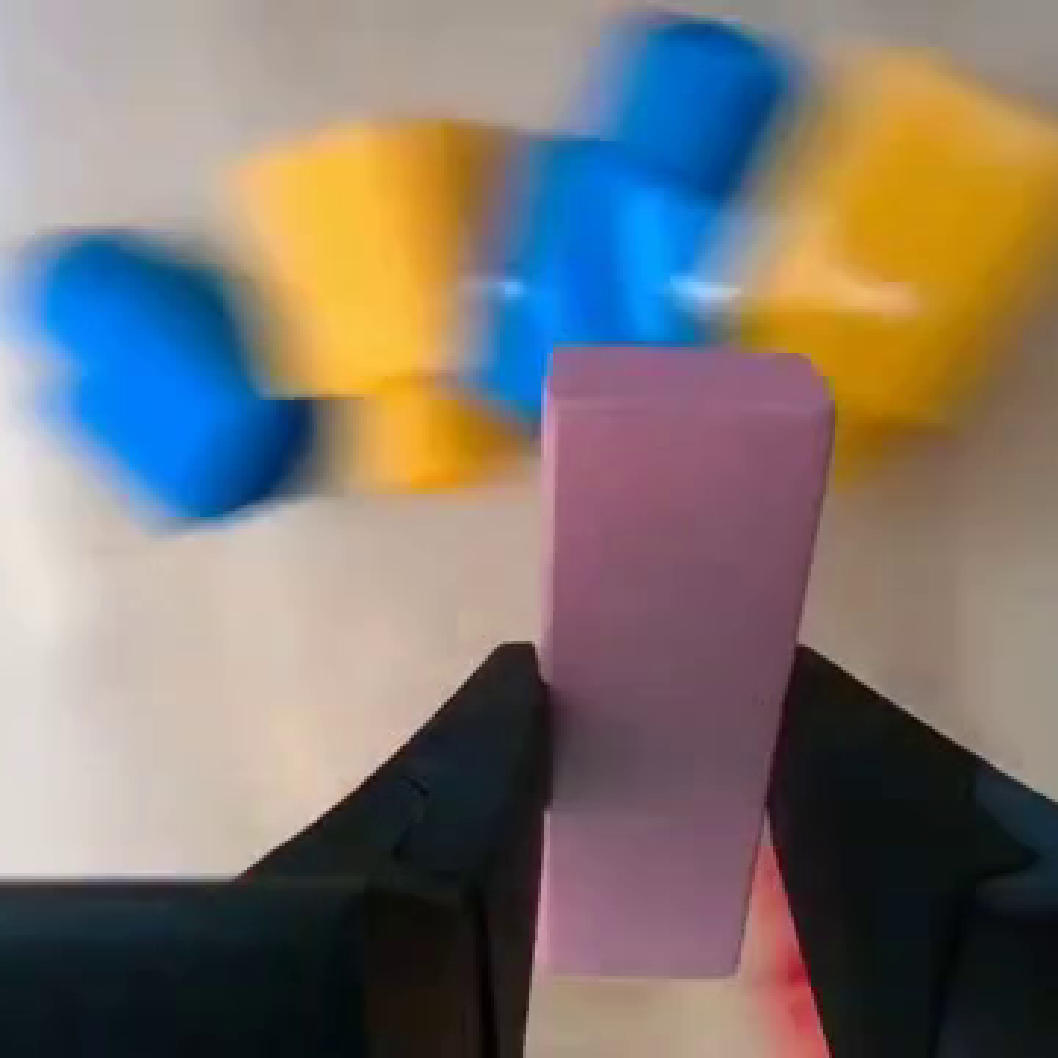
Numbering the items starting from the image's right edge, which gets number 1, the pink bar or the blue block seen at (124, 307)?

The pink bar

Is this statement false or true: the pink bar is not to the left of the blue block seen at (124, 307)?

True

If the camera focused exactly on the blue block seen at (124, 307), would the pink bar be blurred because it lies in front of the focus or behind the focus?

In front of the focus

